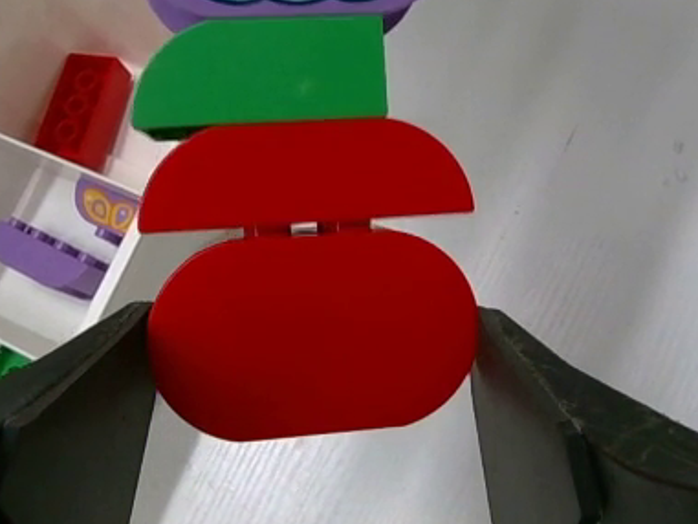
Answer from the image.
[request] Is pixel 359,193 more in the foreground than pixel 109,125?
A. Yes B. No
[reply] A
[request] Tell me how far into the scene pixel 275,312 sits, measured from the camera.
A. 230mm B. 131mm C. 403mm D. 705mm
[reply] B
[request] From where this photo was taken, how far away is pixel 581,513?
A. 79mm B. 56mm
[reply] A
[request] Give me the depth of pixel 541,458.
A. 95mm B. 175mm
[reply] A
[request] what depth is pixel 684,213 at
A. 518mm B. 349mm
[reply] B
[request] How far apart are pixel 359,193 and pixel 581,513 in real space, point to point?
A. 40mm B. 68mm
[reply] B
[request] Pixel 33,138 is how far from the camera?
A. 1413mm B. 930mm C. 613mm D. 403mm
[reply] D
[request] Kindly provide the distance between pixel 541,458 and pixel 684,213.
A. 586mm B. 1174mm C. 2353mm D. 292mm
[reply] D
